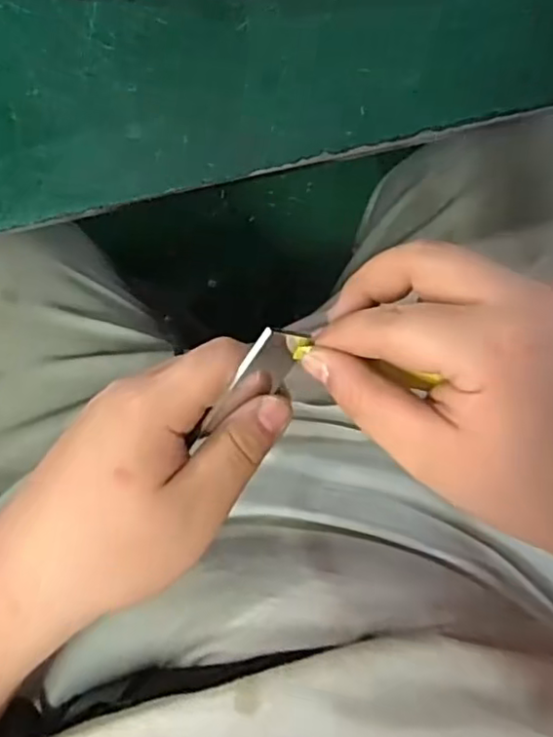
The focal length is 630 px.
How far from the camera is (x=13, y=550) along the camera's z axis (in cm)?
24.5

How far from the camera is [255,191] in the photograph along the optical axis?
3.386ft

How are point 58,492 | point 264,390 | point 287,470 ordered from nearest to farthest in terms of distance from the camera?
point 58,492 < point 264,390 < point 287,470

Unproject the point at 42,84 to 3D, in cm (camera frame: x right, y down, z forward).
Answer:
(-12.7, -15.5, 31.0)

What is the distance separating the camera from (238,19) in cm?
30.6

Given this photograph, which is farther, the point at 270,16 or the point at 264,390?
the point at 270,16

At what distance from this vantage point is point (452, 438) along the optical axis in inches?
8.99

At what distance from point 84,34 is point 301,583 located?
0.295 metres

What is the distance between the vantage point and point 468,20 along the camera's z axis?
12.14 inches

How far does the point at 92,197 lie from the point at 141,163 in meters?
0.033

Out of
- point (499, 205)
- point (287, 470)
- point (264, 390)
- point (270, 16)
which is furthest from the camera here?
point (499, 205)

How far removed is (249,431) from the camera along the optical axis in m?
0.257

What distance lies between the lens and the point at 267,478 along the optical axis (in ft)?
1.196

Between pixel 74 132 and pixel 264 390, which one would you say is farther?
pixel 74 132

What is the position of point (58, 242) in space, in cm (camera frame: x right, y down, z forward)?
(-19.1, -11.1, 52.2)

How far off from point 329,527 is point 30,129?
260mm

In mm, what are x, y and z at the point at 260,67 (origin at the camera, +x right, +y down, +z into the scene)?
(-7, -157, 310)

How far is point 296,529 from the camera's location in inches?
13.11

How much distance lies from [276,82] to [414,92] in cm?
7.0

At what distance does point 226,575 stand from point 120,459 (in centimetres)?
9.9

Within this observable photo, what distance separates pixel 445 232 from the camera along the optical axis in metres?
0.492

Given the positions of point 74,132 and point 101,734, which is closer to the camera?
point 101,734

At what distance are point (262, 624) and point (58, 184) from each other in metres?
0.234
